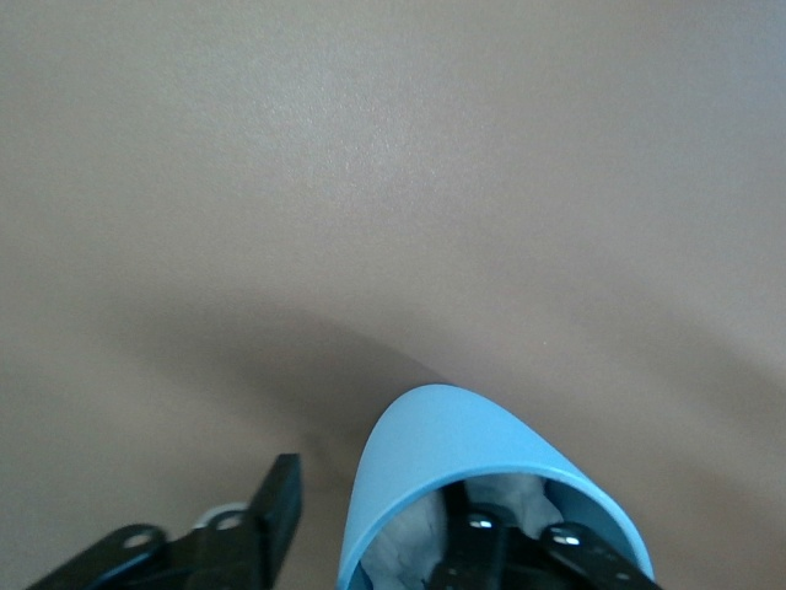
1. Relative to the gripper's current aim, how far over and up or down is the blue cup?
right: 2.4 cm, then up: 2.2 cm
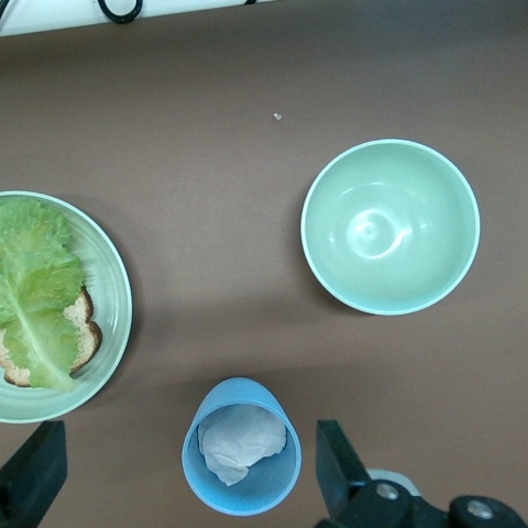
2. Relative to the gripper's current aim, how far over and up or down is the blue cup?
right: 4.9 cm, then down: 10.7 cm
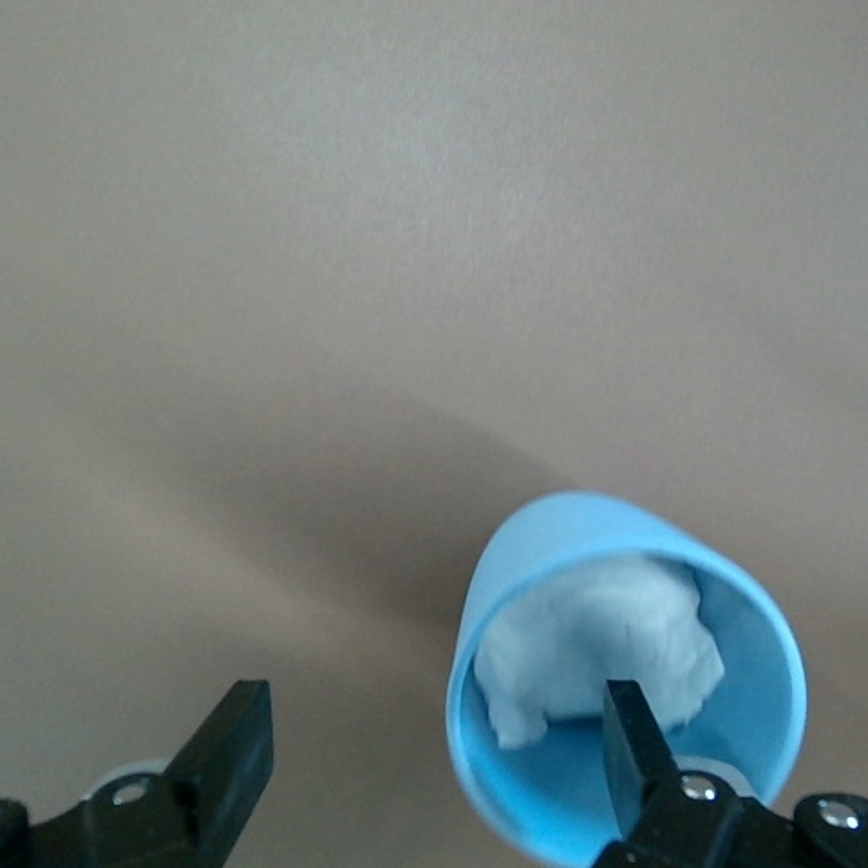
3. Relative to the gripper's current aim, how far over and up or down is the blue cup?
right: 2.6 cm, then down: 2.9 cm
